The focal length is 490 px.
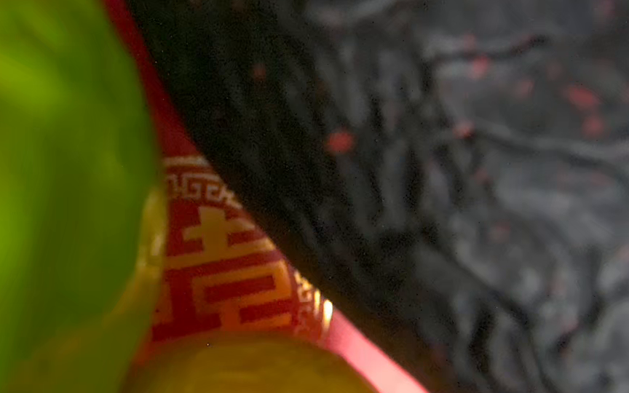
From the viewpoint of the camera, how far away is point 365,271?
0.157ft

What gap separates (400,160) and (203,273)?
6.1 centimetres

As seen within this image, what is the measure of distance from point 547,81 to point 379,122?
0.01 meters

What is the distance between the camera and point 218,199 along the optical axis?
8.8 centimetres

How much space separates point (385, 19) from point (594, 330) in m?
0.03

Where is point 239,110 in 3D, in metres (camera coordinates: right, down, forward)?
(-0.007, -0.007, 0.045)

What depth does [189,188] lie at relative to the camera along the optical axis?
8.6 centimetres

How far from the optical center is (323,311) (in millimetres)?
103

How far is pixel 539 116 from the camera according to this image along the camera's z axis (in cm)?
4.1

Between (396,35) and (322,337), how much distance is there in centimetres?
7.9

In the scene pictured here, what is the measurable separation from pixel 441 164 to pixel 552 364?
0.02 m

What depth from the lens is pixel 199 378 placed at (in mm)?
61

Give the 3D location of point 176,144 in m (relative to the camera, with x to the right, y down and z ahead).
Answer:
(-0.024, -0.008, 0.082)

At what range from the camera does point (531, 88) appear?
0.04 metres

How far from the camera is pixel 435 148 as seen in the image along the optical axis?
0.04 metres

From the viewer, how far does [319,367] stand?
0.07 m

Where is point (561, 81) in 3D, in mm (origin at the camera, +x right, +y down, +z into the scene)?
(19, -8, 41)
